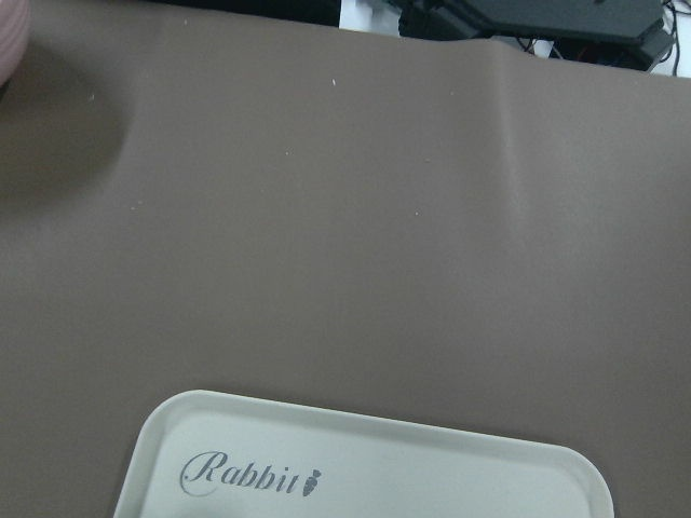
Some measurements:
Judging from the image, how far is the spot at [536, 278] from the spot at [141, 404]?
A. 59 centimeters
B. 8 centimeters
C. 16 centimeters
D. 31 centimeters
D
how far away is the spot at [536, 278] from the camera in this shot
A. 63 centimeters
B. 26 centimeters
C. 40 centimeters
C
If you measured from the camera, how much farther would the spot at [323, 31] be than the spot at [326, 246]?
A. 10 centimeters
B. 22 centimeters
A
How far away does the spot at [458, 247] sit from the point where this was shot?
A. 41 centimeters
B. 61 centimeters
A
